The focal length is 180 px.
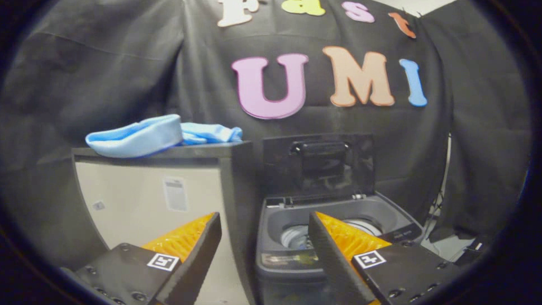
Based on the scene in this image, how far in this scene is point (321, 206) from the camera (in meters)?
0.515

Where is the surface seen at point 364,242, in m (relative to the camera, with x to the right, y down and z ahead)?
(0.058, 0.065, 0.090)

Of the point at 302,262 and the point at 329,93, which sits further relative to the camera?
the point at 329,93

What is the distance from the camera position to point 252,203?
0.414 metres

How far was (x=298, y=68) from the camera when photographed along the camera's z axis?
68.1 cm

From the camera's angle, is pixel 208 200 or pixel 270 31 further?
pixel 270 31

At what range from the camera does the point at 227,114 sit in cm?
74.2

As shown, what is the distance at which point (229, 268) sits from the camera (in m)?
0.254

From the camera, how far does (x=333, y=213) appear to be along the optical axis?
51.6 cm

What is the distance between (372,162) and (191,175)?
52.4cm

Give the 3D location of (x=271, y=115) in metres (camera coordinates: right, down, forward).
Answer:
(0.004, -0.170, 0.730)

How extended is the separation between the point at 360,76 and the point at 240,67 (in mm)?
530

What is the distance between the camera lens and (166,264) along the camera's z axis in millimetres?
60

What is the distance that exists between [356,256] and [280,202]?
0.483 metres

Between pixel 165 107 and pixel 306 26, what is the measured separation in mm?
792

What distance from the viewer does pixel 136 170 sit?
227 mm

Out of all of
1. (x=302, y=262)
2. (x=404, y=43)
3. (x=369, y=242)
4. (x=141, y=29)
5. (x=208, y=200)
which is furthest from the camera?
(x=404, y=43)

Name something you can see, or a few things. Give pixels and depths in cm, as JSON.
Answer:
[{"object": "cabinet", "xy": [152, 198], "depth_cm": 23.4}]
